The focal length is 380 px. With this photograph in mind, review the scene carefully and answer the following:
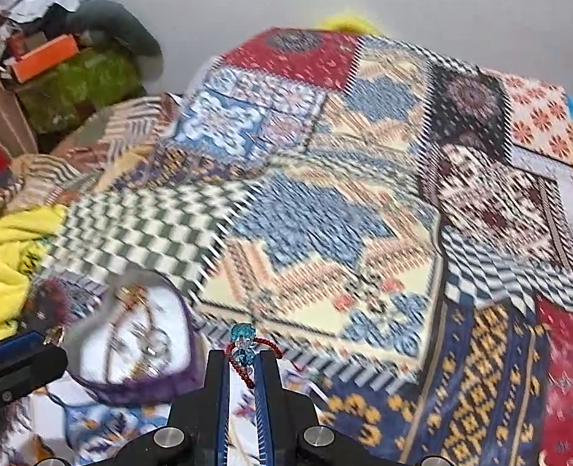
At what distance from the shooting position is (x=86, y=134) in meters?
1.041

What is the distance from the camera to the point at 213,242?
0.998 feet

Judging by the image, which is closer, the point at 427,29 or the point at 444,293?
the point at 444,293

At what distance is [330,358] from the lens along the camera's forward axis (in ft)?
0.741

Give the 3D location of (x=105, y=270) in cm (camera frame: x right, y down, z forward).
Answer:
(-16.0, 3.2, 30.8)

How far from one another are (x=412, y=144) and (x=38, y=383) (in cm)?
54.4

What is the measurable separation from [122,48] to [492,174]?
1620 mm

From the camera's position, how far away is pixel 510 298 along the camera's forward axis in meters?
0.242

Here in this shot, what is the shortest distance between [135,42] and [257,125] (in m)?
1.252

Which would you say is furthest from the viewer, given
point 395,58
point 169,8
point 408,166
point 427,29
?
point 169,8

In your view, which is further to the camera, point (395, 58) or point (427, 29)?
point (427, 29)

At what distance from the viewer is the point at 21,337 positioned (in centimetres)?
15.3

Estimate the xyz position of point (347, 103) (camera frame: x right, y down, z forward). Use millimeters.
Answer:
(105, -214, 600)

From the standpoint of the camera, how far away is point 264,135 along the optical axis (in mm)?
587

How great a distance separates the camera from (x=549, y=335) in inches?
8.28

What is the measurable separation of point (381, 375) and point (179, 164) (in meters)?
0.433

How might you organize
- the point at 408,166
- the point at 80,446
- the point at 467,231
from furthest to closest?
the point at 408,166 > the point at 467,231 > the point at 80,446

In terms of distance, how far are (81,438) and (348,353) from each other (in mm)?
187

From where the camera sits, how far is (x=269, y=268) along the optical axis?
0.909ft

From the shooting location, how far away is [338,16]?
1244 mm

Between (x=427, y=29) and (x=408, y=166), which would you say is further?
(x=427, y=29)

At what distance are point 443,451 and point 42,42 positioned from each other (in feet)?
5.666

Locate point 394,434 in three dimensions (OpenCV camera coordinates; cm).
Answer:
(6.9, 11.8, 19.9)
